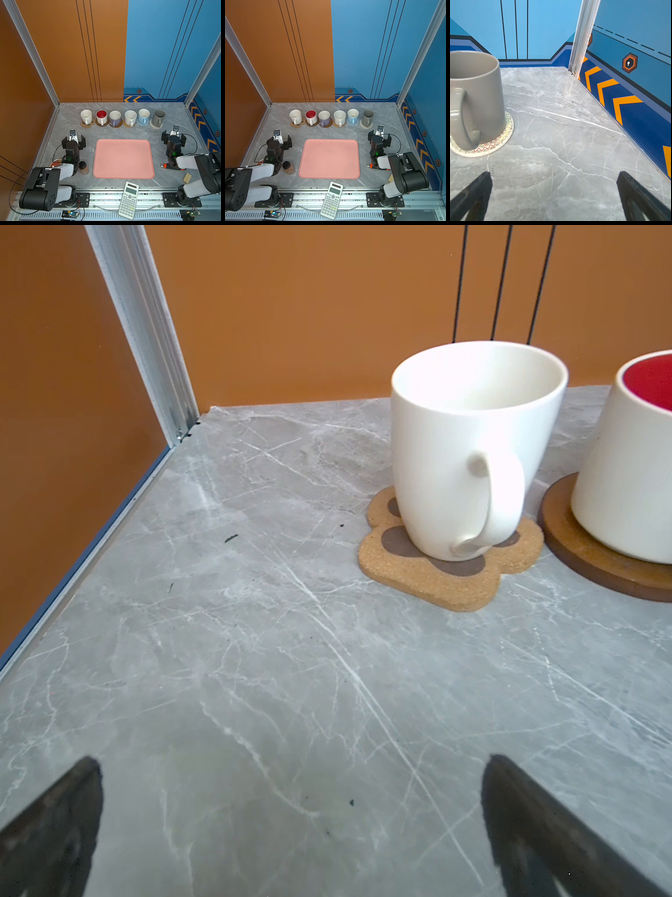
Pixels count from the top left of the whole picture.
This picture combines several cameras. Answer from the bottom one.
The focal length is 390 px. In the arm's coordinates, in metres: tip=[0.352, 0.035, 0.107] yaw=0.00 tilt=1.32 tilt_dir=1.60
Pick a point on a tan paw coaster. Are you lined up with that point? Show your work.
Tan paw coaster: at (445, 578)
Going straight down, the gripper lands at: (320, 884)
Offset right in the picture: about 0.088 m
Offset up in the picture: about 0.137 m
Picture right, in the arm's axes = (cos(yaw), sin(yaw)) = (cos(0.00), sin(0.00)) = (1.000, 0.000)
Picture up, in the arm's axes = (-sin(yaw), cos(yaw)) = (0.000, 1.000)
Move = offset right * picture right + offset up * picture up = 0.088 * (1.000, 0.000) + 0.137 * (0.000, 1.000) = (0.088, 0.137) m
Goal = tip + move = (0.352, 0.035) + (0.088, 0.137) = (0.440, 0.172) m
Distance to move = sqrt(0.088^2 + 0.137^2) = 0.163 m
Lined up (within 0.02 m)? 0.163 >= 0.02, so no
